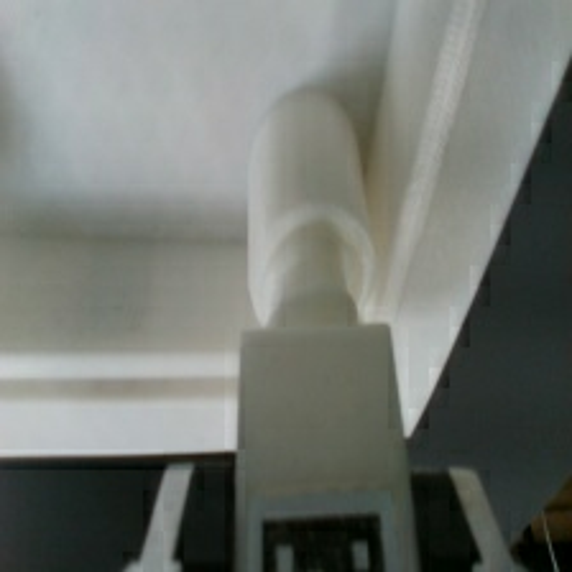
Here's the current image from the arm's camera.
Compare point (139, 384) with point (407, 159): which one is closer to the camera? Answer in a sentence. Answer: Between point (139, 384) and point (407, 159), the lens is nearest to point (407, 159).
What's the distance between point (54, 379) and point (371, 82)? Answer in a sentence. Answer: The distance from point (54, 379) to point (371, 82) is 10.6 cm.
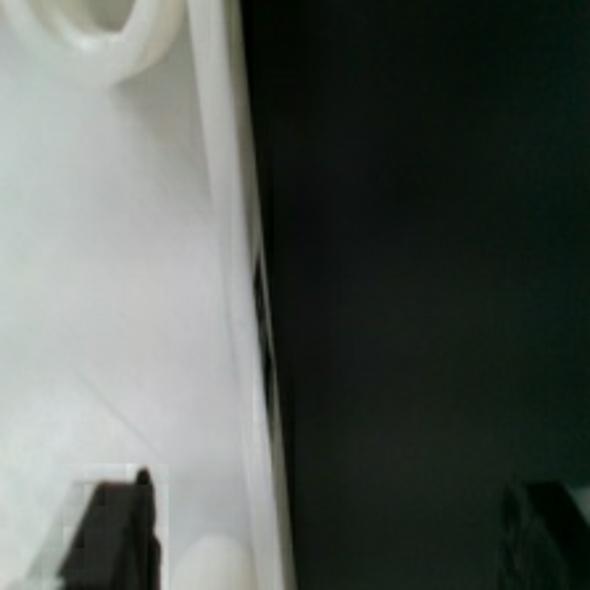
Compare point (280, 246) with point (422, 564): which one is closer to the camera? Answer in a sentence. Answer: Between point (280, 246) and point (422, 564), the lens is nearest to point (280, 246).
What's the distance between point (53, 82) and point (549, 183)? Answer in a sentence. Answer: The distance from point (53, 82) to point (549, 183) is 13.3 cm.
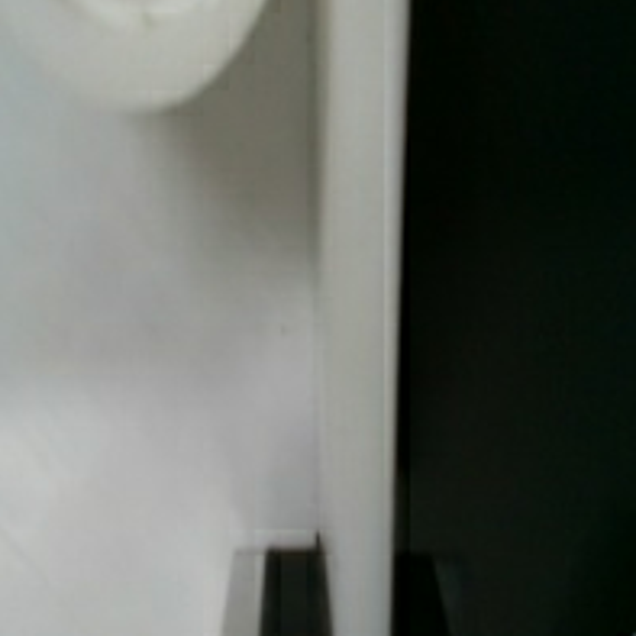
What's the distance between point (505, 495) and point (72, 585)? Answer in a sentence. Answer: The distance from point (505, 495) to point (72, 585) is 8.8 cm.
